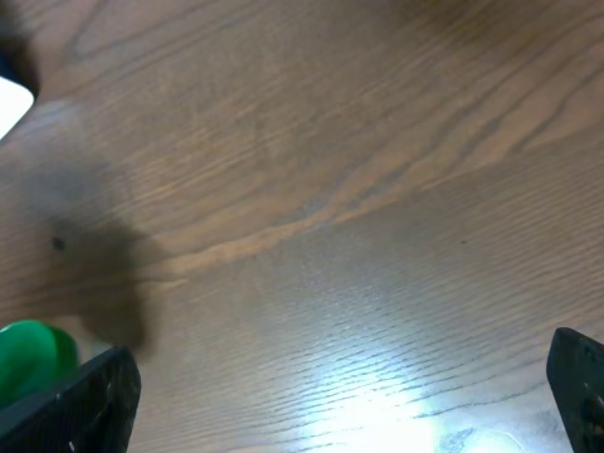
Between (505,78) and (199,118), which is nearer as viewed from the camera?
(505,78)

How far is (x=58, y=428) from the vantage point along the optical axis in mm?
73

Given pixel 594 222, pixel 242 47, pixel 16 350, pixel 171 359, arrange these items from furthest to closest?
pixel 171 359 > pixel 242 47 > pixel 16 350 > pixel 594 222

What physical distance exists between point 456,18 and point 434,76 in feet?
0.146

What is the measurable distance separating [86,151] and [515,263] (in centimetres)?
38.9

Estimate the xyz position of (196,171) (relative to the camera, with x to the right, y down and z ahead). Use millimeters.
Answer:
(-91, -48, 363)

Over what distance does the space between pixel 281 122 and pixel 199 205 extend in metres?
0.102

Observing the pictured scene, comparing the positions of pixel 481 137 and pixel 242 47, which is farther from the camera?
pixel 242 47

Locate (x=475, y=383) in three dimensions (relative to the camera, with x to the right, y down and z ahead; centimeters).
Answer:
(12.8, 11.6, 29.3)

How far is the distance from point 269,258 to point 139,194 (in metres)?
0.139

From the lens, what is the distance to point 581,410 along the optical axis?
7.9 cm

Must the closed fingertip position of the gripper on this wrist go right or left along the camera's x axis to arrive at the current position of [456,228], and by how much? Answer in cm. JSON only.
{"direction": "right", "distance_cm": 10.8}

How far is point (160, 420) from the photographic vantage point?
382 mm

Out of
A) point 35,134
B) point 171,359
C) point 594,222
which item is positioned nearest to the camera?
point 594,222

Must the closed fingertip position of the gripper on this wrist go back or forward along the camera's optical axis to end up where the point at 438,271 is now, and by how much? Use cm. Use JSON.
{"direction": "forward", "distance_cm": 20.5}

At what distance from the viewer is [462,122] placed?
29.2 centimetres

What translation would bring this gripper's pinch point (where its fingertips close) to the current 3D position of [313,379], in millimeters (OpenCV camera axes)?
(3, 90, 239)

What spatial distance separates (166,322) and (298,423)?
146 millimetres

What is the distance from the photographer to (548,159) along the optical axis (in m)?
0.274

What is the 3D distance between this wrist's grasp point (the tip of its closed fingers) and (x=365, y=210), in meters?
0.231

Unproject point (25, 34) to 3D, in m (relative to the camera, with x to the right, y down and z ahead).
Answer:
(-0.272, -0.190, 0.421)

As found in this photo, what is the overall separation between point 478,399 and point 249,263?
0.207 metres

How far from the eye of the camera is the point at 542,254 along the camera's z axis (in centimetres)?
27.6

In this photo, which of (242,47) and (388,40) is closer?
(388,40)

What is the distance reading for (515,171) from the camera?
28.1 cm

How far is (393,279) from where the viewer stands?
31.1cm

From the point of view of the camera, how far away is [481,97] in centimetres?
28.8
